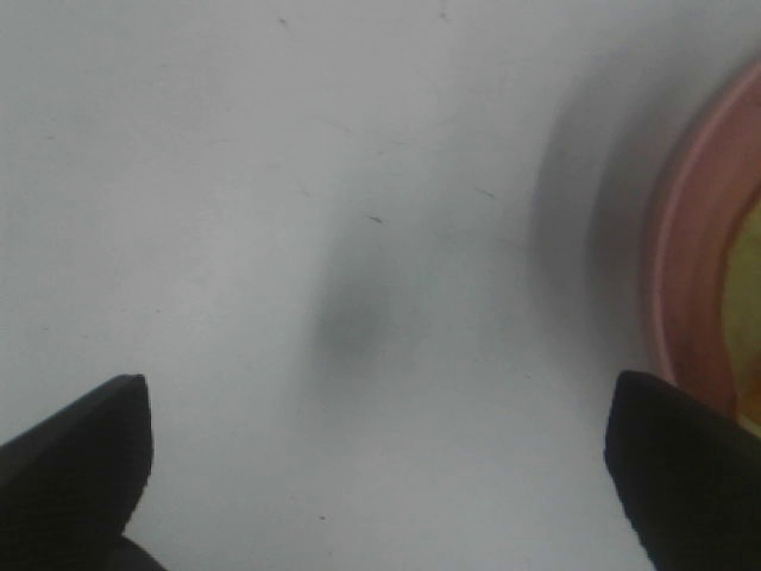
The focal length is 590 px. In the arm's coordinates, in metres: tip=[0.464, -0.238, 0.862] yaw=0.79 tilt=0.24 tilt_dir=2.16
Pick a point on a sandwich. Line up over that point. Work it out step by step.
Sandwich: pixel (752, 309)
Going straight down, the gripper lands at: (360, 304)
Offset right in the image ≈ 0.136 m
Offset up in the image ≈ 0.004 m
Image right, in the arm's axes = (cos(yaw), sin(yaw)) = (cos(0.79), sin(0.79)) = (0.704, 0.710)
Image up, in the arm's axes = (-sin(yaw), cos(yaw)) = (-0.710, 0.704)
Move = offset right × image right + offset up × image up = 0.136 × (0.704, 0.710) + 0.004 × (-0.710, 0.704) = (0.093, 0.099) m
Goal = tip + move = (0.464, -0.238) + (0.093, 0.099) = (0.557, -0.139) m
Length of the move = √(0.093² + 0.099²) = 0.136 m
Already lined up (within 0.02 m)? 0.136 ≥ 0.02, so no
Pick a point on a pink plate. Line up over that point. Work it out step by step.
Pink plate: pixel (672, 274)
Going straight down, the gripper lands at: (360, 304)
Offset right in the image ≈ 0.117 m
Offset up in the image ≈ 0.014 m
Image right, in the arm's axes = (cos(yaw), sin(yaw)) = (cos(0.79), sin(0.79)) = (0.704, 0.710)
Image up, in the arm's axes = (-sin(yaw), cos(yaw)) = (-0.710, 0.704)
Move = offset right × image right + offset up × image up = 0.117 × (0.704, 0.710) + 0.014 × (-0.710, 0.704) = (0.072, 0.093) m
Goal = tip + move = (0.464, -0.238) + (0.072, 0.093) = (0.536, -0.145) m
Length of the move = √(0.072² + 0.093²) = 0.118 m
Already lined up (within 0.02 m)? 0.118 ≥ 0.02, so no
